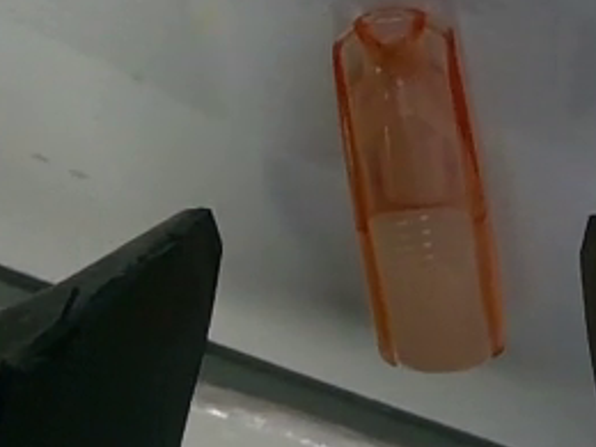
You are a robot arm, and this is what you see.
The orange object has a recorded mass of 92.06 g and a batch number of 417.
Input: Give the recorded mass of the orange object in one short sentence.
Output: The orange object has a recorded mass of 92.06 g.
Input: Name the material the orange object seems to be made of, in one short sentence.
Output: It seems to be made of see-through plastic.
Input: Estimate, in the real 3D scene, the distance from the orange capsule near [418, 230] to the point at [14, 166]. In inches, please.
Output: 3.0 in
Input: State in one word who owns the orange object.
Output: Unknown
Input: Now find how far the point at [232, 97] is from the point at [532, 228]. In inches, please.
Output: 2.5 in
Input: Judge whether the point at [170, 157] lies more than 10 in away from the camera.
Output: Nope
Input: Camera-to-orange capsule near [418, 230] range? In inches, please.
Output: 6.5 in
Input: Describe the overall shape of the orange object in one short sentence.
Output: It is long and narrow, like a tube.
